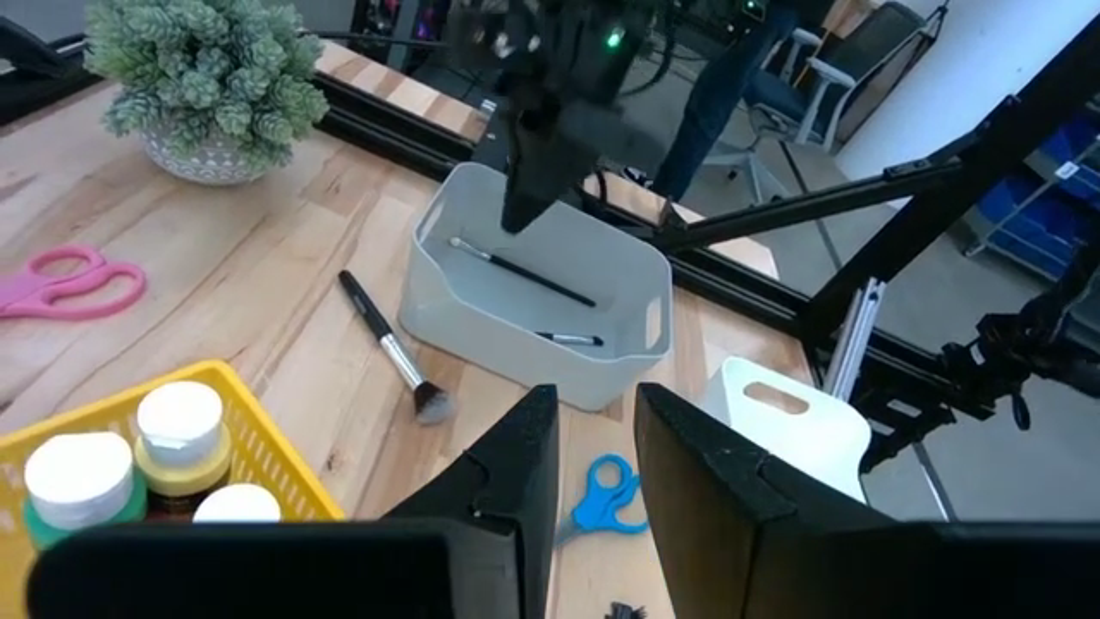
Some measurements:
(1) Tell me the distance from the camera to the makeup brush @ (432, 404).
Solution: About 0.363 metres from the camera.
